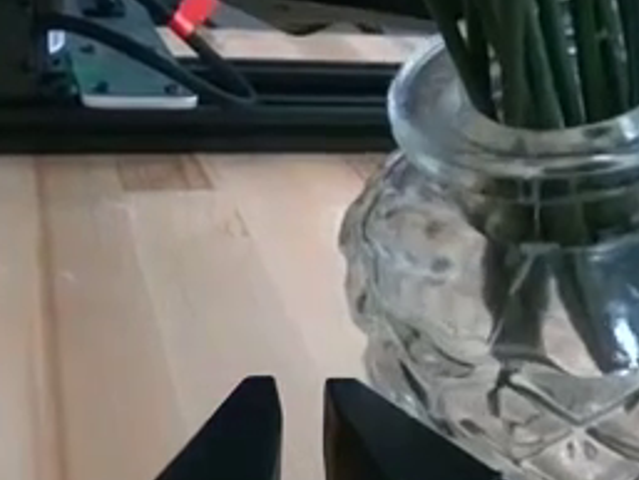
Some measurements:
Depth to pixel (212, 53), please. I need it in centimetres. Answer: 37.2 centimetres
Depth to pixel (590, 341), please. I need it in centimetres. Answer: 10.6 centimetres
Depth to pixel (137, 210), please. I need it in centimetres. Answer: 31.2 centimetres
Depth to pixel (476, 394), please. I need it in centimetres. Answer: 10.9 centimetres
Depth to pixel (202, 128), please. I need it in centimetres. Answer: 36.2 centimetres
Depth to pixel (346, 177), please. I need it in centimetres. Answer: 36.6 centimetres
